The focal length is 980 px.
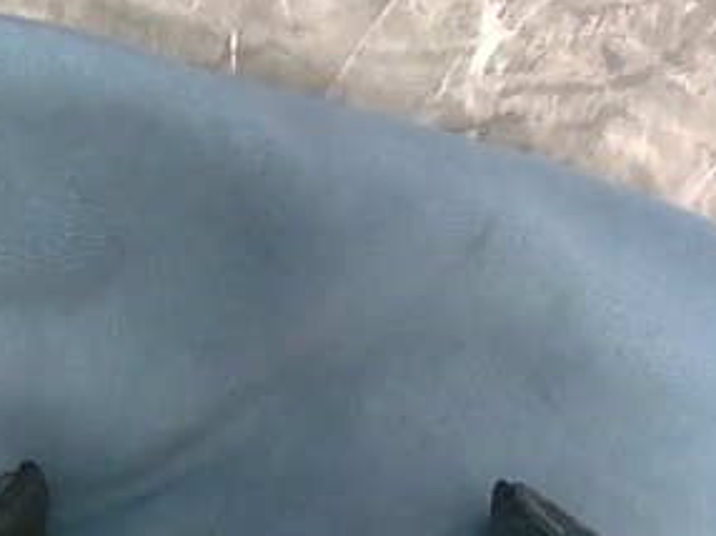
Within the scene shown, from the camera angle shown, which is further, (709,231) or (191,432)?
(709,231)

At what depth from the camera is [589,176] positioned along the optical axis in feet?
0.54

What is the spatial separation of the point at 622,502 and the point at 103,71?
0.360 feet

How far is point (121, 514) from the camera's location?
0.482 feet

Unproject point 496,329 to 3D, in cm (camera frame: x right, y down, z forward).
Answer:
(2.2, 1.0, 15.9)

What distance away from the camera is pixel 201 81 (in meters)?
0.14

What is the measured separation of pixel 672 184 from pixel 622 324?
0.086 ft

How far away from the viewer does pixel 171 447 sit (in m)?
0.15

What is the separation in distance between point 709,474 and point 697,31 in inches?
2.96

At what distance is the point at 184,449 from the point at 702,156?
100 mm

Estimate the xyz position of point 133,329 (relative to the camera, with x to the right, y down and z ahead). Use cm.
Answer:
(-3.3, 0.9, 14.2)

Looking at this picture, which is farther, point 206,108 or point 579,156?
point 579,156

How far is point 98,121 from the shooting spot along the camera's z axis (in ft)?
0.45

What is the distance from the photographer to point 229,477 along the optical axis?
150mm

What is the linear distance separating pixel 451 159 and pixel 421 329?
0.03 meters

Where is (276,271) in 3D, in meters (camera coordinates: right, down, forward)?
(-0.012, 0.001, 0.147)

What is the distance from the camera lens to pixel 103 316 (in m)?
0.14

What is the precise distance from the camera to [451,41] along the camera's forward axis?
158 mm

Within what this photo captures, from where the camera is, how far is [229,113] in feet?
0.47

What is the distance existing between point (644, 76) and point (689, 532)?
0.259 ft
